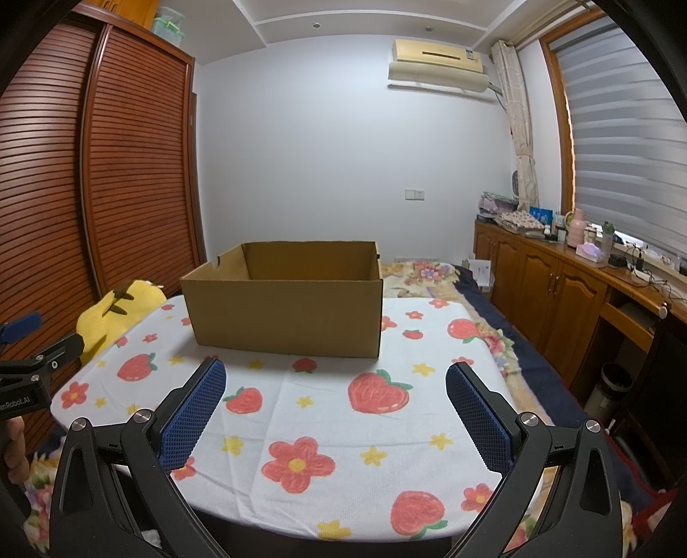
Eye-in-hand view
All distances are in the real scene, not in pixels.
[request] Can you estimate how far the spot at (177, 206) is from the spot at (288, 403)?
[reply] About 127.2 centimetres.
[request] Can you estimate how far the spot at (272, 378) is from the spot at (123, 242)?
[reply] About 91.6 centimetres.
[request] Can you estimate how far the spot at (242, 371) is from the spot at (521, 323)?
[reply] About 176.5 centimetres.
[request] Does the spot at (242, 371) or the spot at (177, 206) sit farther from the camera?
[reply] The spot at (177, 206).
